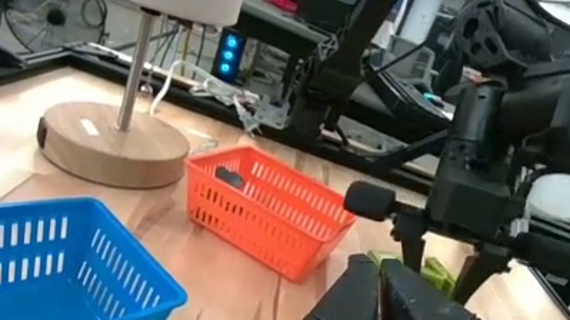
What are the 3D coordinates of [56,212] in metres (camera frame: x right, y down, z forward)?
(-0.141, 0.033, 0.303)

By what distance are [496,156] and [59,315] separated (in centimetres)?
33.1

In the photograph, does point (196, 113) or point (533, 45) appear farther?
point (196, 113)

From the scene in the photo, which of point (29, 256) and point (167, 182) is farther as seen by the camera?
point (167, 182)

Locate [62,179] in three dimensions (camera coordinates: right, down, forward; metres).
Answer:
(-0.201, 0.019, 0.445)

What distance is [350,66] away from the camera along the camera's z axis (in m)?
0.70

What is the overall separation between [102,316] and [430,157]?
75.2 centimetres

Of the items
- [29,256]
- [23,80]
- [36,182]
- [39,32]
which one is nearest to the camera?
[29,256]

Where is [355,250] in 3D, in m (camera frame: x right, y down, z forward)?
(0.079, 0.102, 0.511)

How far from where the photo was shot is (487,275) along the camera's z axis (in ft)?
1.15

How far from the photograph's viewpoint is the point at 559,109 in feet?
0.98

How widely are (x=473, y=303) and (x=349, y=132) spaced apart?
51.6cm

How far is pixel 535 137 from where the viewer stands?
1.054 feet

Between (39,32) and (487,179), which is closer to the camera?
(487,179)

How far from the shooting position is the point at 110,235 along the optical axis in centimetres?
30.7

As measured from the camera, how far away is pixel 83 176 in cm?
45.6

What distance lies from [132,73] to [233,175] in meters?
0.14

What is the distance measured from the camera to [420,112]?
99.0 centimetres

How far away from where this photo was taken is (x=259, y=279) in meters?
0.40

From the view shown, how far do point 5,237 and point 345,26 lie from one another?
1.698 feet

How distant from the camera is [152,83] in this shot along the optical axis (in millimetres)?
766

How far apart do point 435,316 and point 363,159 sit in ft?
2.37

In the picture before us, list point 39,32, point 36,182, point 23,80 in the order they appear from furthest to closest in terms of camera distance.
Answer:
1. point 39,32
2. point 23,80
3. point 36,182
